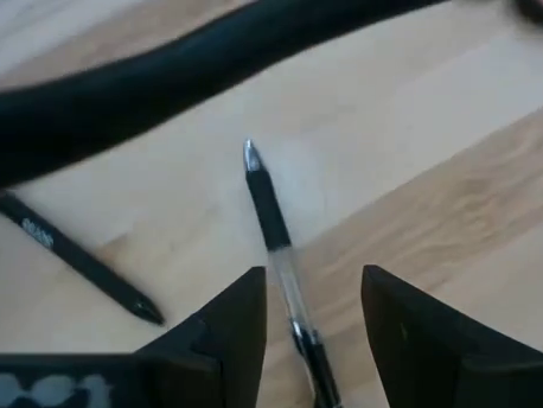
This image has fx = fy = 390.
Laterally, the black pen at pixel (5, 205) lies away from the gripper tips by 153 mm left.
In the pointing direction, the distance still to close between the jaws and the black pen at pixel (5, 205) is 88 mm.
